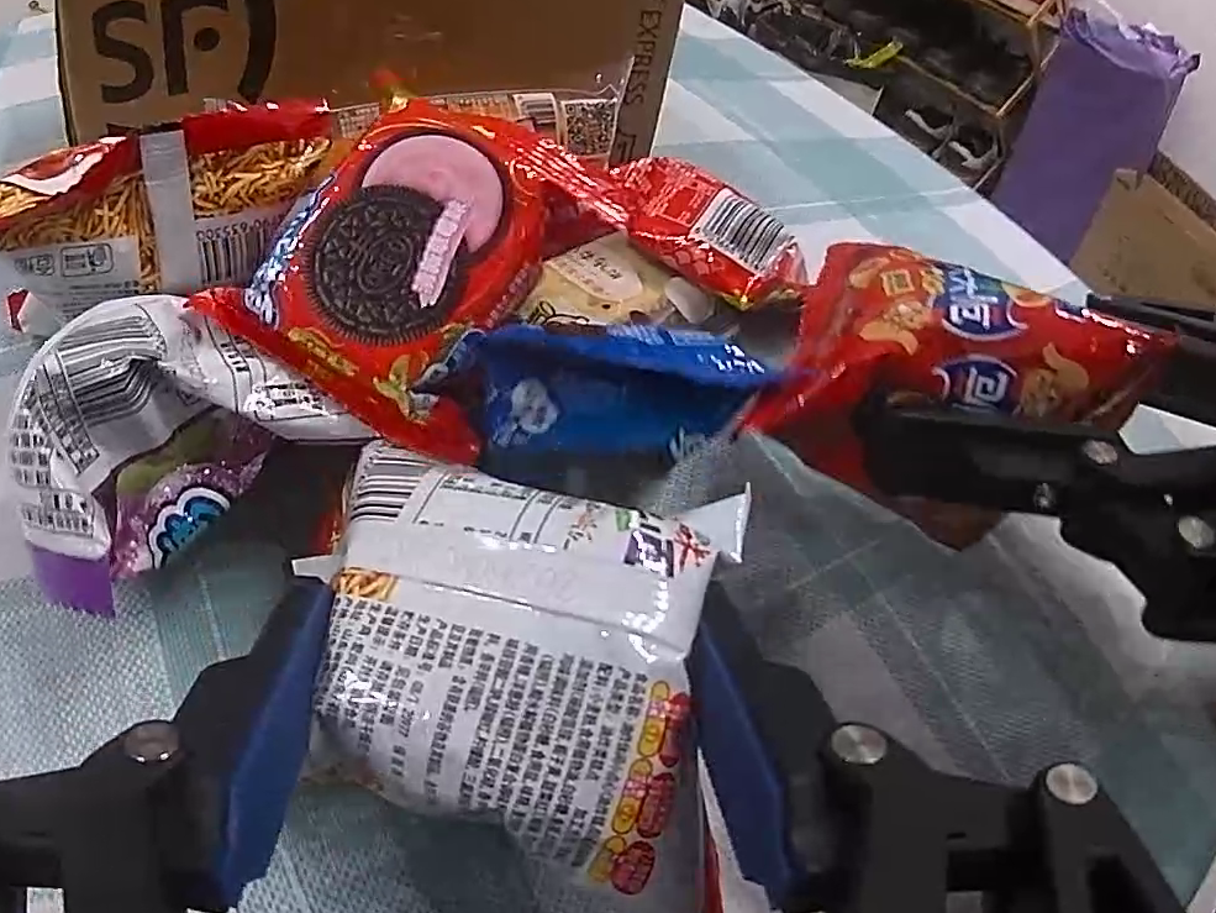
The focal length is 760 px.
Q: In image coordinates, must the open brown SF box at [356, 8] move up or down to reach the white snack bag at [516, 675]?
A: Down.
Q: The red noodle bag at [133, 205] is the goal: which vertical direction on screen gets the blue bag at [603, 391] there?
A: Up.
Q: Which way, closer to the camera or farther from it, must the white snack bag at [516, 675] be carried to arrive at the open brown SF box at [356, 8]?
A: Farther.
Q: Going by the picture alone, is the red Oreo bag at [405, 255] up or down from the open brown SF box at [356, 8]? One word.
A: Down.
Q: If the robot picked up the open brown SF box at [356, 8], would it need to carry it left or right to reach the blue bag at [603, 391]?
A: Right.
